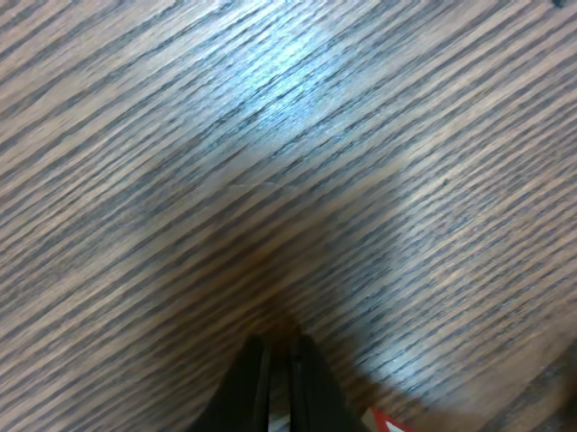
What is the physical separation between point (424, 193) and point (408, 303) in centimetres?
2.7

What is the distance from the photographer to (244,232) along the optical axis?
3.71 inches

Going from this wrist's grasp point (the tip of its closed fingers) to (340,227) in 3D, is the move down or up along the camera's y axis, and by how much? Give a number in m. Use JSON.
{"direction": "up", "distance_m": 0.031}

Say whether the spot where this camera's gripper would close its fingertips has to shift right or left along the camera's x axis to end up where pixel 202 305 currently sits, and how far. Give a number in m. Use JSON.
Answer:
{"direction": "left", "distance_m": 0.018}

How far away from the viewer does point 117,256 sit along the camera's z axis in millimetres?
94

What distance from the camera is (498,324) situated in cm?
9.8

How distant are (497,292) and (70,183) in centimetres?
10.7

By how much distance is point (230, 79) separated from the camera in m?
0.091

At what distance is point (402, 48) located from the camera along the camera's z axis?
91mm

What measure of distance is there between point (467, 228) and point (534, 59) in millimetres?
43

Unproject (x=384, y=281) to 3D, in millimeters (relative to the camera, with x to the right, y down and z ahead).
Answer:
(23, 16, 96)

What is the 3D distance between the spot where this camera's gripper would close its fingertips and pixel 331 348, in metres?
0.014

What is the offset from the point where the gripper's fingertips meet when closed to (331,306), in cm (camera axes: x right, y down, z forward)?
(1.4, -1.2, 0.1)

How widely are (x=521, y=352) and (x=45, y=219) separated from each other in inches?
4.82

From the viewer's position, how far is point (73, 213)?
9.3 centimetres

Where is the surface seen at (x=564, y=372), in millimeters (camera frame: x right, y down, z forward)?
(70, 40, 100)

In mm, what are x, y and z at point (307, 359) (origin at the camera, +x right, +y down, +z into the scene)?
(4, 30, 80)

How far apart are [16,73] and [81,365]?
0.238ft

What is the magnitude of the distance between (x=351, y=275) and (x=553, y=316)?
0.052 m

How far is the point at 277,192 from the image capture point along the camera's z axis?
0.094 meters

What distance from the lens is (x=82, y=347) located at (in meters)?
0.096

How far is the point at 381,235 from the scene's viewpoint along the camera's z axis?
0.312 feet
